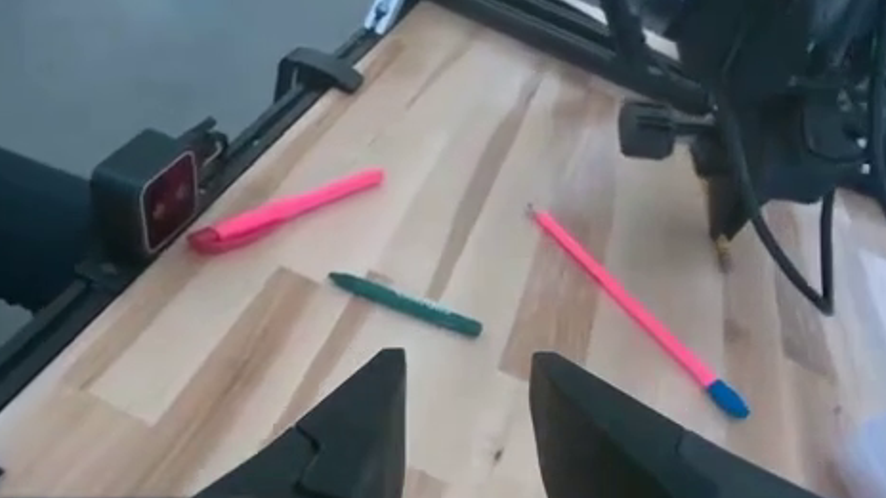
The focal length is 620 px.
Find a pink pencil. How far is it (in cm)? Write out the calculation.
Pixel: (718, 388)
Endpoints: (539, 210), (746, 417)
Size in the image = √((746 − 539)² + (417 − 210)²) = 293 px
Physical size ≈ 18.1 cm
Distance = focal length × physical size ÷ size in the image = 620 × 18.1 ÷ 293 = 38.3 cm
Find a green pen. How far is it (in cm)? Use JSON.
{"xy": [354, 283], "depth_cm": 34.2}
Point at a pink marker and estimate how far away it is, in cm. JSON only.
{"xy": [254, 224], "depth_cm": 34.4}
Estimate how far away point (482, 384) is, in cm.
32.5
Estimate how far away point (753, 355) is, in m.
0.400
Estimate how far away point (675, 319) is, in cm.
40.3
